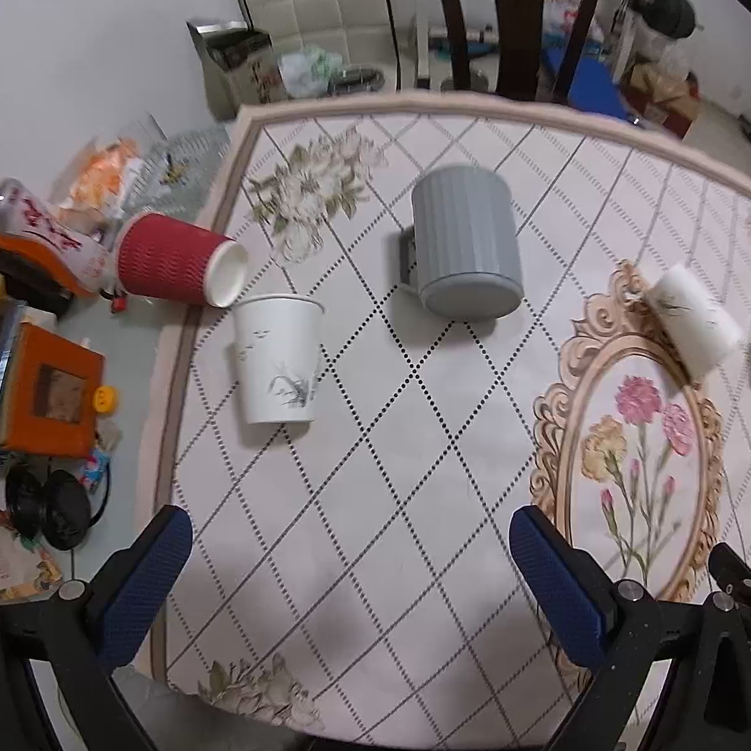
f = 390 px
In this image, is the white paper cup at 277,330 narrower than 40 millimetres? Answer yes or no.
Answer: no
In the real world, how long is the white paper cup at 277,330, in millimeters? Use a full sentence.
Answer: Measured along its longest side, the white paper cup at 277,330 is about 88 millimetres.
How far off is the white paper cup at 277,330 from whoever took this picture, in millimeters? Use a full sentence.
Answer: The picture puts the white paper cup at 277,330 at a depth of 260 millimetres.
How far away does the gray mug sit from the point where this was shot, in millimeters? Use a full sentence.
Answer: The gray mug sits 239 millimetres from the camera.
